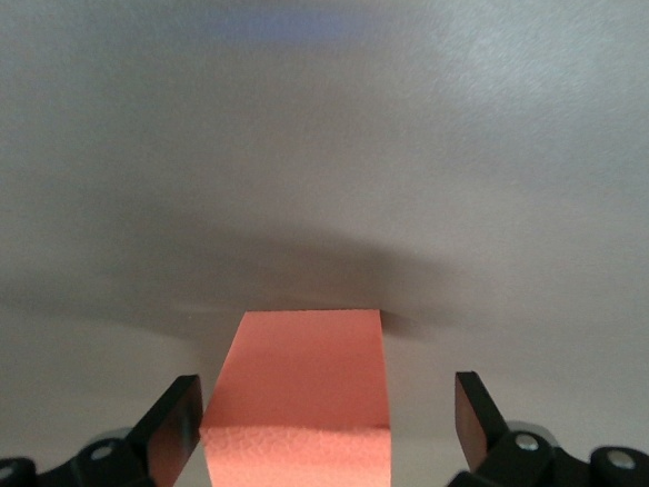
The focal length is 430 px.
> Does the orange block seen at column 297, row 417 lie closer than 2in to the tips of the claw? True or false?
True.
